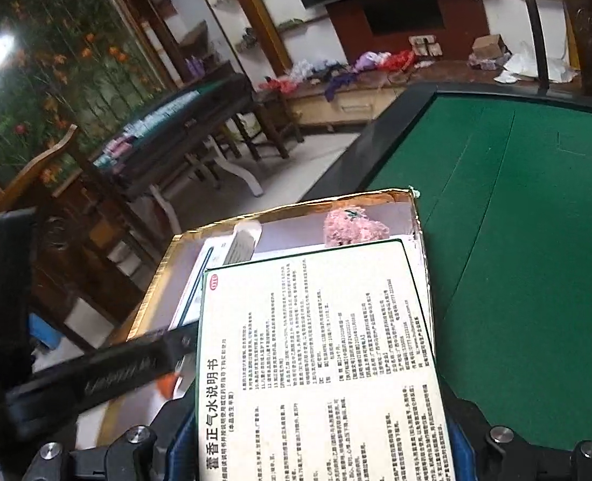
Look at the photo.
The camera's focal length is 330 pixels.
Quick one: depth of point (278, 0) (mm)? 2125 mm
What's the distance to point (352, 201) from the camera position (mm)? 269 mm
Where along the depth axis is point (240, 447), counting from the camera (mm)? 73 mm
